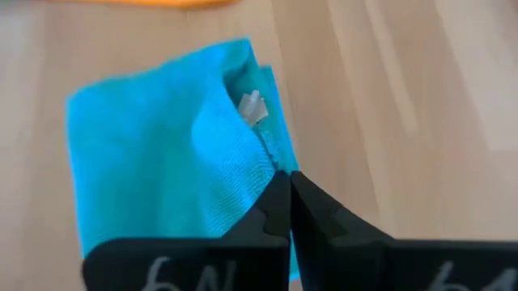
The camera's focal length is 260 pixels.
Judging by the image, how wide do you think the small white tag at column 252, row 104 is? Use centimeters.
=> 1.7 centimeters.
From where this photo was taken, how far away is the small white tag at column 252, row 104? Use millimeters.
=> 148 millimeters.
